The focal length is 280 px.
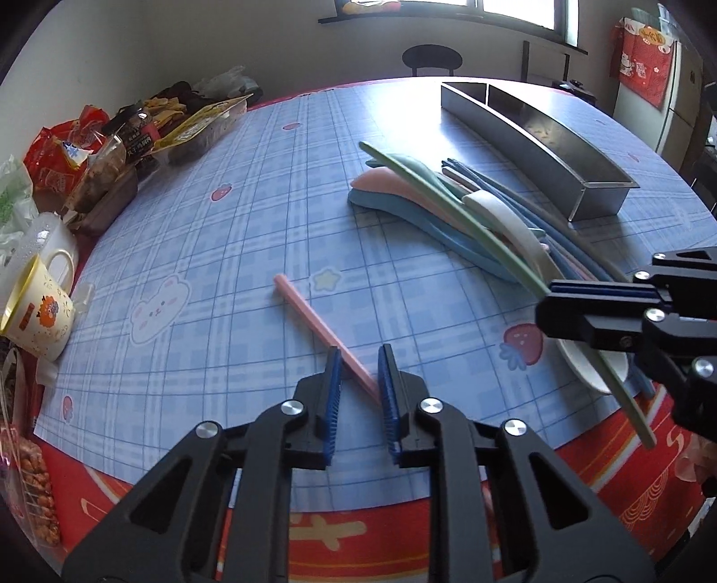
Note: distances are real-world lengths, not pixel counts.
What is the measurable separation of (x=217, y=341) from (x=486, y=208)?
0.581 feet

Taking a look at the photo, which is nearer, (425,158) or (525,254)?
(525,254)

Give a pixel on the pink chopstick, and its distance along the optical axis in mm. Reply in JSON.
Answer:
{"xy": [314, 314], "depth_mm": 147}

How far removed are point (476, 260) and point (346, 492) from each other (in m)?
0.14

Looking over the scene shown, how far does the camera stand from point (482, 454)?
63mm

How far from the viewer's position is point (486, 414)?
108 millimetres

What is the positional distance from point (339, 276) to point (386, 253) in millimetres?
33

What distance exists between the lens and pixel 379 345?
13.6 centimetres

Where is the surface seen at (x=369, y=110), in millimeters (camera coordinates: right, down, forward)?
(15, -251, 335)

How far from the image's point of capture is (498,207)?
0.14 m

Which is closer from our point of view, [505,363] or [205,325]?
[505,363]

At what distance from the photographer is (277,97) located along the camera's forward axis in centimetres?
98.0

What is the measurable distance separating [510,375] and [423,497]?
0.231ft

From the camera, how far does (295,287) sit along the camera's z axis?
0.16 metres

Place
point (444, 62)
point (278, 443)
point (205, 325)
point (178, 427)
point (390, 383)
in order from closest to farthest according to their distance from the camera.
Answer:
1. point (278, 443)
2. point (390, 383)
3. point (178, 427)
4. point (205, 325)
5. point (444, 62)

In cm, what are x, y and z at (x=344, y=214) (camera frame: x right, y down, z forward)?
(-1.0, -5.4, 19.8)

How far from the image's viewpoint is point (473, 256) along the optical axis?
0.508 feet

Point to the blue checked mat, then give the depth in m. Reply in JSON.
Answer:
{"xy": [202, 269], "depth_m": 0.186}

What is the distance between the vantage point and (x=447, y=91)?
0.28m
